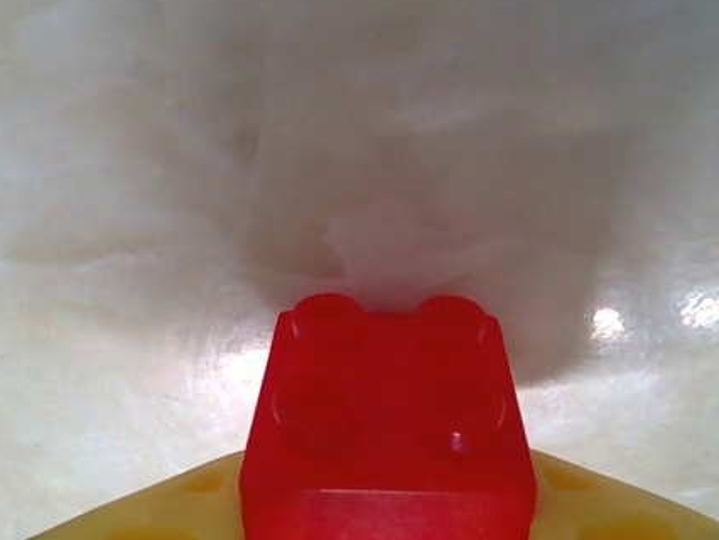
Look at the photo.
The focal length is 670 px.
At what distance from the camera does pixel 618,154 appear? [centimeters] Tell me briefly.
Roughly 8.2 cm.

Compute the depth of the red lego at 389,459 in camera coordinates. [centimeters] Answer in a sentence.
I'd estimate 7.4 cm.

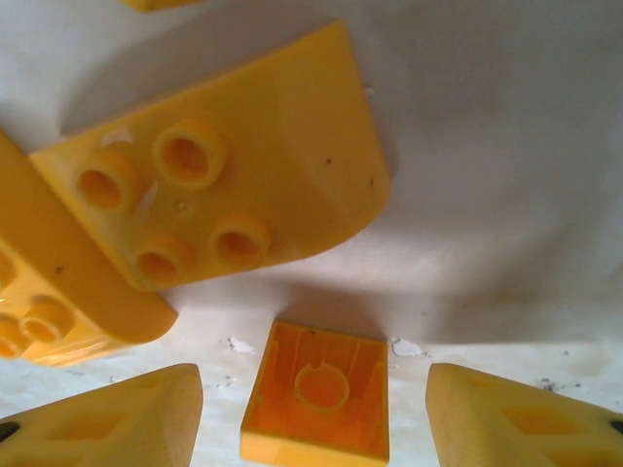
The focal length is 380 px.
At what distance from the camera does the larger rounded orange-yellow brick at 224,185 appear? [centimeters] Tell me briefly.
Roughly 5.9 cm.

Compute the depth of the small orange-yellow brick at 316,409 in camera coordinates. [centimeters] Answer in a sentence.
I'd estimate 8.8 cm.

